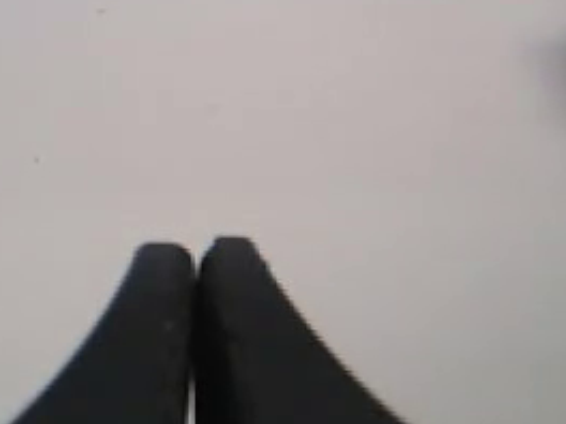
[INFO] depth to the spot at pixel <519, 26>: 21.3 inches
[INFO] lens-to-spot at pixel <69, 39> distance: 21.2 inches
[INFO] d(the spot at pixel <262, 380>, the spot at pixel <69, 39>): 18.7 inches
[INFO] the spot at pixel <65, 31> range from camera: 21.4 inches
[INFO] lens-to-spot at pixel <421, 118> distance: 18.8 inches
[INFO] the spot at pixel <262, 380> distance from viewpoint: 3.4 inches
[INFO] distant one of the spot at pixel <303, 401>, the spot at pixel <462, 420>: the spot at pixel <462, 420>
